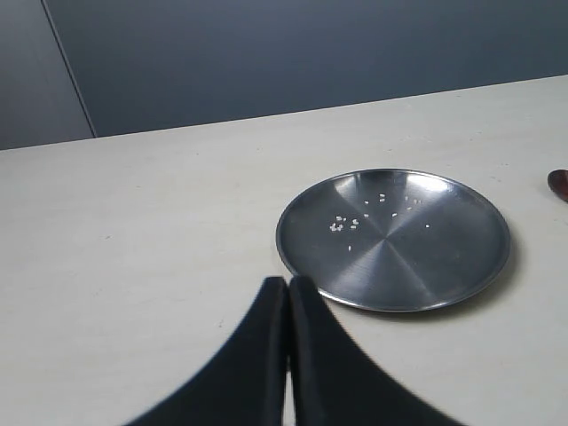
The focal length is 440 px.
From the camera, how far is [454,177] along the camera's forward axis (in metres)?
0.483

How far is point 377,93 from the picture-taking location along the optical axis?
3.081ft

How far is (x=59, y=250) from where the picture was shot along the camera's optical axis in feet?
1.454

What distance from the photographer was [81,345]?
1.108 feet

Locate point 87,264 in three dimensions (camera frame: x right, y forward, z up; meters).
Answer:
(-0.186, 0.421, -0.068)

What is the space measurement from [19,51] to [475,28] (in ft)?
2.973

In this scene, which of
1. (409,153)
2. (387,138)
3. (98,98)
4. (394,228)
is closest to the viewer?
(394,228)

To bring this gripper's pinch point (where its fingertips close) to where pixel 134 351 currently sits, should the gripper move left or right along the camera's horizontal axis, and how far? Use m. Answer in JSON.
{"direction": "left", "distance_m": 0.112}

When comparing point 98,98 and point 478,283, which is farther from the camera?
point 98,98

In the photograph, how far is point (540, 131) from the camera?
1.810ft

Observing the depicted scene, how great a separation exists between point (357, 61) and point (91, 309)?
717mm

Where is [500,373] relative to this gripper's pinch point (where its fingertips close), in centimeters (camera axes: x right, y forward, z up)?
(13.8, 16.3, -8.4)

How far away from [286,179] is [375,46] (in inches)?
19.61

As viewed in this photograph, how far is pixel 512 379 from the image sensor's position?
278 mm

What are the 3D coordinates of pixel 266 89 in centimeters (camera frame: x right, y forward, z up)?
(-3.3, 91.8, 21.8)

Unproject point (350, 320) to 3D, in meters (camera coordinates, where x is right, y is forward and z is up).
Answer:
(0.051, 0.330, -0.096)

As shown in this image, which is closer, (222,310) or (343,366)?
(343,366)

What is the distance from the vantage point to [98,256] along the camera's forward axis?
1.405 feet

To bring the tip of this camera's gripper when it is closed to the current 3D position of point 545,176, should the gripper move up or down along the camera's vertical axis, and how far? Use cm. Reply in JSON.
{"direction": "up", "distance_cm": 5.0}

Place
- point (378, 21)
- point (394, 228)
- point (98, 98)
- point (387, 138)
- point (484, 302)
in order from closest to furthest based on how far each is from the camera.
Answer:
point (484, 302), point (394, 228), point (387, 138), point (378, 21), point (98, 98)

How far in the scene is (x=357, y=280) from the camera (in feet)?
1.177

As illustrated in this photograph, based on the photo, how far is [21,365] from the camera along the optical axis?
12.89 inches

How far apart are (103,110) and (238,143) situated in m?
0.474

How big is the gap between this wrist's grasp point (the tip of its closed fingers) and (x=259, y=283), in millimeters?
259

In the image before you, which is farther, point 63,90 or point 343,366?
point 63,90

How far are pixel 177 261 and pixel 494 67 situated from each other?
2.694ft

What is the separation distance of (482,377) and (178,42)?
787mm
